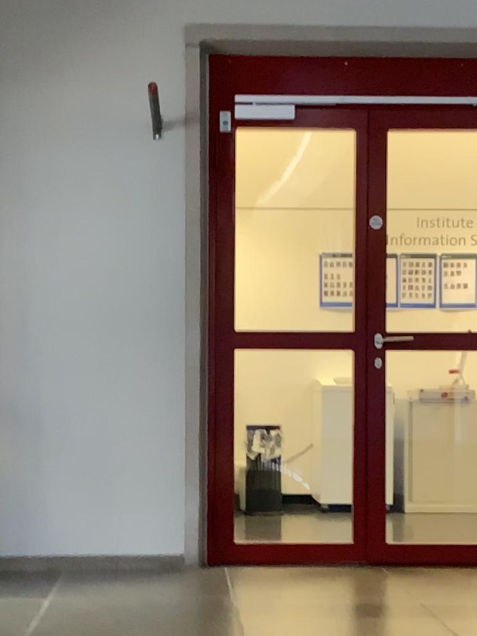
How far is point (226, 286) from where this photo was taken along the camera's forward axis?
4.83 meters

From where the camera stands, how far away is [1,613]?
370 cm

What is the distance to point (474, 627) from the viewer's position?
3.49 meters

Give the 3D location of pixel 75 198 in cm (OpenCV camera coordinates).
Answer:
(-75, -54, 475)

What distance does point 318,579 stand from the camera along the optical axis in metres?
4.46

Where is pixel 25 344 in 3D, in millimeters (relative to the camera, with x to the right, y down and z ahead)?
(-969, 124, 4699)

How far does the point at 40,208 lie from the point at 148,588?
5.86ft

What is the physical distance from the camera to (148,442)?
185 inches

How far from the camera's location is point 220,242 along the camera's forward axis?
481 centimetres

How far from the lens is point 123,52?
4838 millimetres

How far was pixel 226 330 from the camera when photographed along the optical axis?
4817mm

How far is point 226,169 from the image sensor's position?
4.87m

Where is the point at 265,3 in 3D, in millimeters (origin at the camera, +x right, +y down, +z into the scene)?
(123, -1462, 4915)

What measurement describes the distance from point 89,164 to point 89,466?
1383 millimetres
